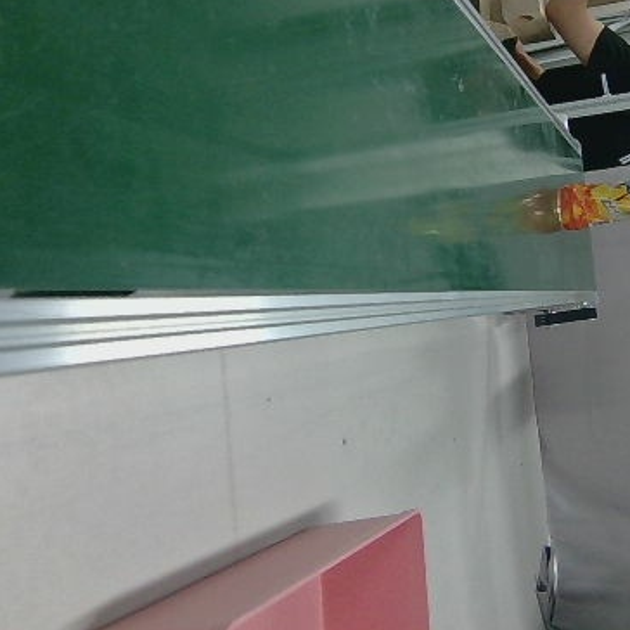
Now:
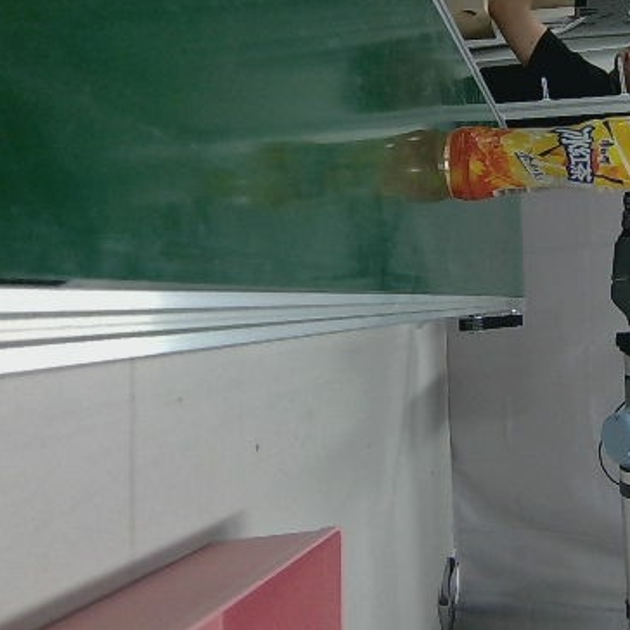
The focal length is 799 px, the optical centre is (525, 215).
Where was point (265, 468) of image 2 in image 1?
[354, 460]
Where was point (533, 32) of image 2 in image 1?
[591, 31]
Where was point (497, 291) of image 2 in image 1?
[568, 285]
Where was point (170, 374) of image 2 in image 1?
[259, 377]
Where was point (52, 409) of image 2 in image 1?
[158, 410]
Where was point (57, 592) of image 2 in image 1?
[174, 569]
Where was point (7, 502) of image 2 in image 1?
[126, 490]
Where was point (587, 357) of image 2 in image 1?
out of view
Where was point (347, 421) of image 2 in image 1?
[430, 417]
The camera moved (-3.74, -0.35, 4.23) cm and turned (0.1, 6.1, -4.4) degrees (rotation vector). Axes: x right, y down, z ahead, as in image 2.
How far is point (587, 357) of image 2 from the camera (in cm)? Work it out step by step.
Same point in image 1: out of view, so can't triangulate
Estimated depth ≈ 168.6 cm
